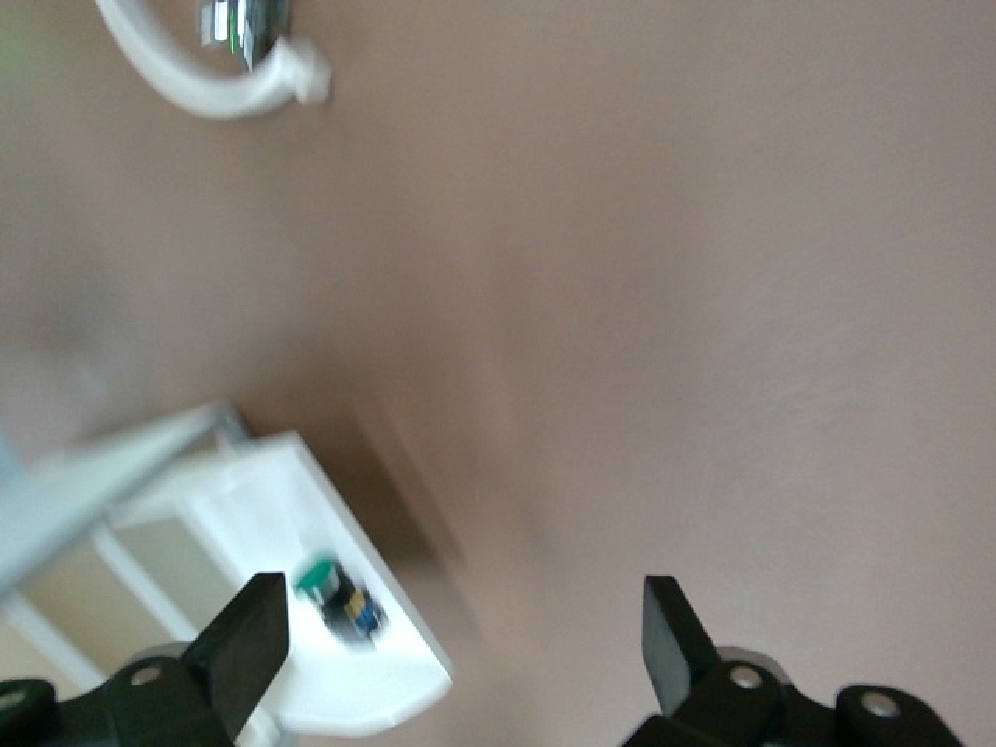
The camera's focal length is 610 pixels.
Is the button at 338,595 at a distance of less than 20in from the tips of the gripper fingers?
yes
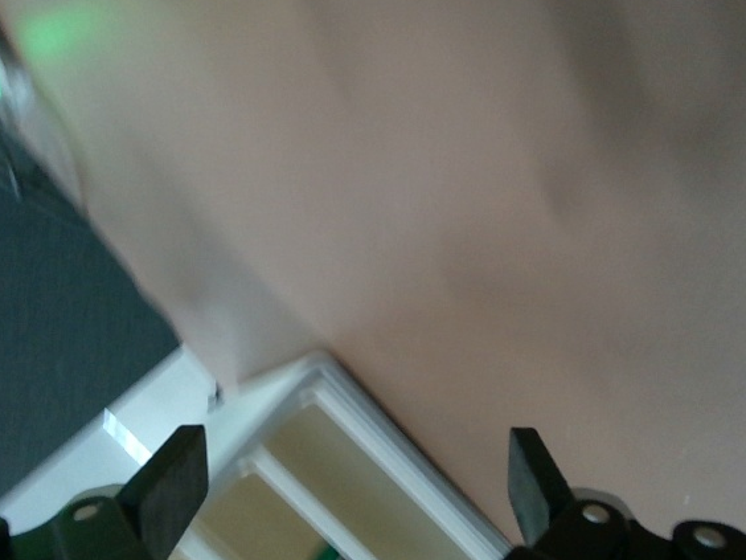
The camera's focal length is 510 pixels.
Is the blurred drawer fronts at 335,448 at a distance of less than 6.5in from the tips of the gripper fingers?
no
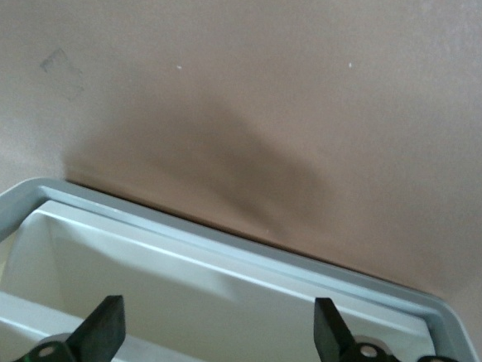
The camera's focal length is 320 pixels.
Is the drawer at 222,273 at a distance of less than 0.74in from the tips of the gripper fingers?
no
